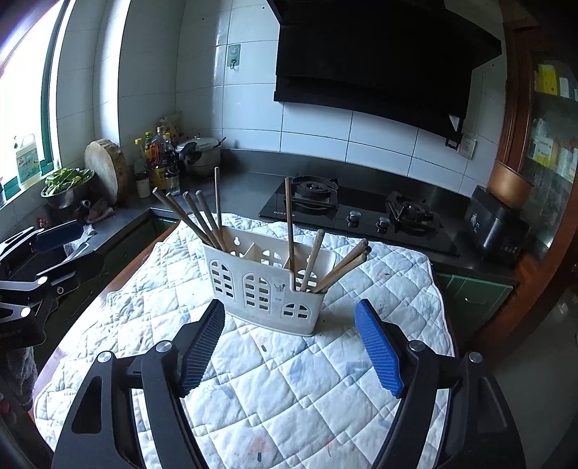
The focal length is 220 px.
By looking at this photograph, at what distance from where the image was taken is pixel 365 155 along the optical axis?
0.976 metres

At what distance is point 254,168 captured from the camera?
111.0 centimetres

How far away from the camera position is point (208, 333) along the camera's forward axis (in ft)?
0.302

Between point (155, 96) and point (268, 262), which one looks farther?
point (155, 96)

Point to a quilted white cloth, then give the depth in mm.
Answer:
(274, 389), 277 mm

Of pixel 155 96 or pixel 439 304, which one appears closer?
pixel 439 304

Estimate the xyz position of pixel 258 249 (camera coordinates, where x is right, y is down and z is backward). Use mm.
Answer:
(-48, 7, -360)

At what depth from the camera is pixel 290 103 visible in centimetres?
91.1

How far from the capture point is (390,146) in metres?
0.917

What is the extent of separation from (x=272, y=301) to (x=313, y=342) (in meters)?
0.109

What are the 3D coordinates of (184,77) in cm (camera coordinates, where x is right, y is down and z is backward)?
(-58.6, -95.4, -89.0)

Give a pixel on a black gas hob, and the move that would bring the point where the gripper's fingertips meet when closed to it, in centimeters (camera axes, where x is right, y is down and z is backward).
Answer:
(357, 213), offset (24.1, -15.0, -62.0)

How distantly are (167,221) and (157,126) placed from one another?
616 mm

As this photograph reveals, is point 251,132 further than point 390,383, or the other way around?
point 251,132

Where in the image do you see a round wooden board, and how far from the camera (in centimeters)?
(105, 169), 62.7 centimeters

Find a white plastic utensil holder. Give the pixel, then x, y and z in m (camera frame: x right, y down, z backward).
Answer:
[263, 284], at (-0.035, 0.055, -0.309)

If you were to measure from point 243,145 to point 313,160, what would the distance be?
0.382m

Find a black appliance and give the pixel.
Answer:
(495, 224)

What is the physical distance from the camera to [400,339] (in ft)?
0.270

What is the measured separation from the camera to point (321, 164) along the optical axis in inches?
40.64

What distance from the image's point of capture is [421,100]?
685mm

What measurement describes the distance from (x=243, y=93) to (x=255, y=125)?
0.609 ft
